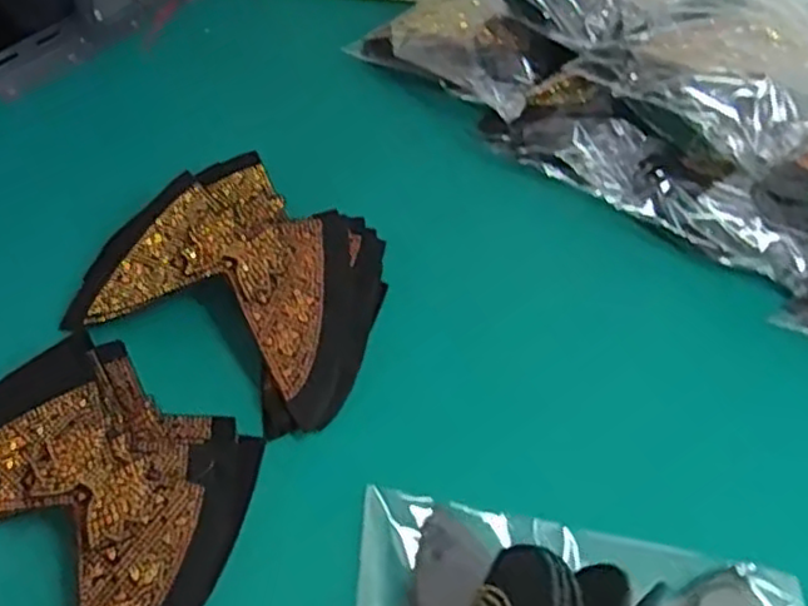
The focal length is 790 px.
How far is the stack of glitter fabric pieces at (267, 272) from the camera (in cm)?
62.6
